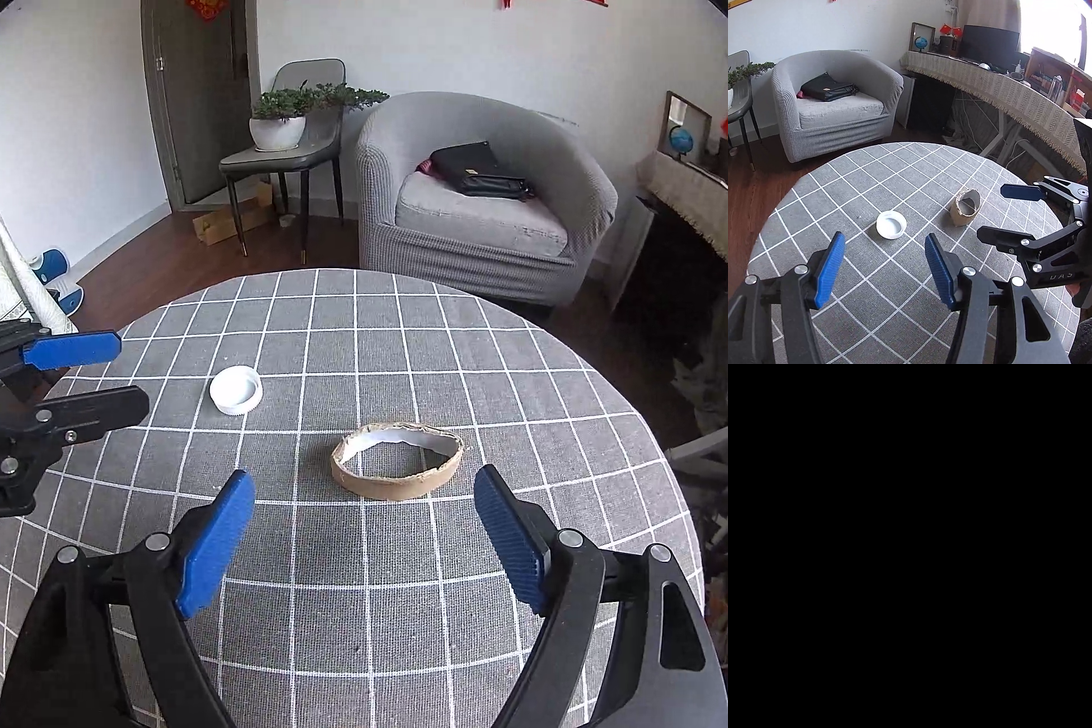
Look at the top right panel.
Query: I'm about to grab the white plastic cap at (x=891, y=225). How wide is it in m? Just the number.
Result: 0.03
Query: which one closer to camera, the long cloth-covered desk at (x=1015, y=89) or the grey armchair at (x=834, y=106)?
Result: long cloth-covered desk
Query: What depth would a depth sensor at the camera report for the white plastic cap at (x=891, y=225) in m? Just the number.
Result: 0.19
